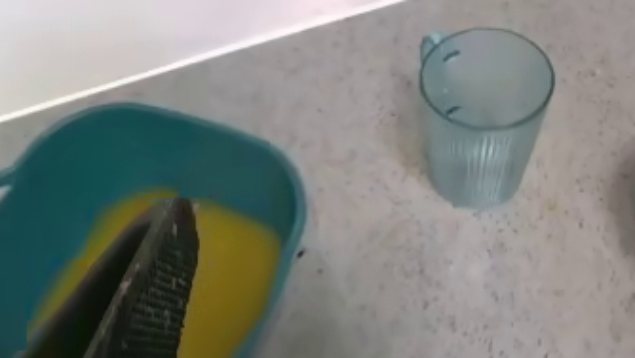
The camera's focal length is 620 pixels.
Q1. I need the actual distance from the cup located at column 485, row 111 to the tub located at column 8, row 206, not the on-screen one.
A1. 33.5 centimetres.

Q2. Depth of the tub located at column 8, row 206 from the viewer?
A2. 43.4 centimetres.

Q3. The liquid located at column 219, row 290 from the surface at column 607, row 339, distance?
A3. 27.2 centimetres.

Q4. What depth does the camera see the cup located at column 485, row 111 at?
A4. 43.7 centimetres.

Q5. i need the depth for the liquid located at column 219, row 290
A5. 45.1 centimetres.

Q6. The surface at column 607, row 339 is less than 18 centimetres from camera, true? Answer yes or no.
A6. No.

